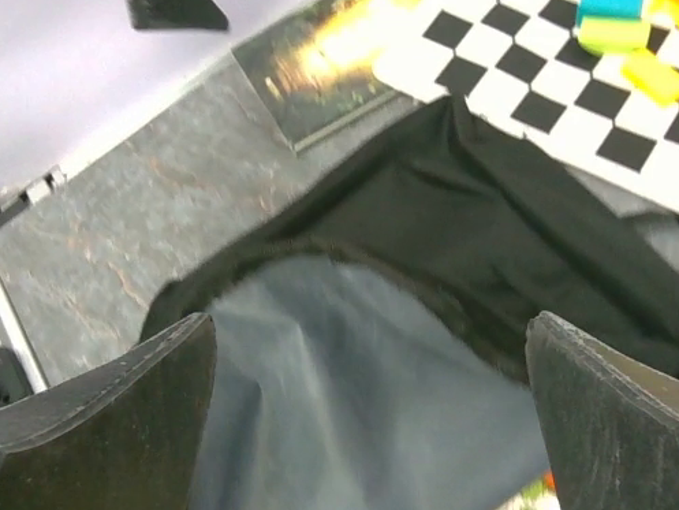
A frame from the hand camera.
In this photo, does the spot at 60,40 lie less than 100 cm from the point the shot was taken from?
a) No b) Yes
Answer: b)
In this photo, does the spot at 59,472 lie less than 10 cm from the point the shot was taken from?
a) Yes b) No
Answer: a)
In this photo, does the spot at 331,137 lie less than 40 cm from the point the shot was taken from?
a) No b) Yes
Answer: a)
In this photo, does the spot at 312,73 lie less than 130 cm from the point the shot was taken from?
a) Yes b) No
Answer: a)
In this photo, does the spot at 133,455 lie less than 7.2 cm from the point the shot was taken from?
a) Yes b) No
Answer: b)
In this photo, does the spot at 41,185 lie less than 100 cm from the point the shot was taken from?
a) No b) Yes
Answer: b)
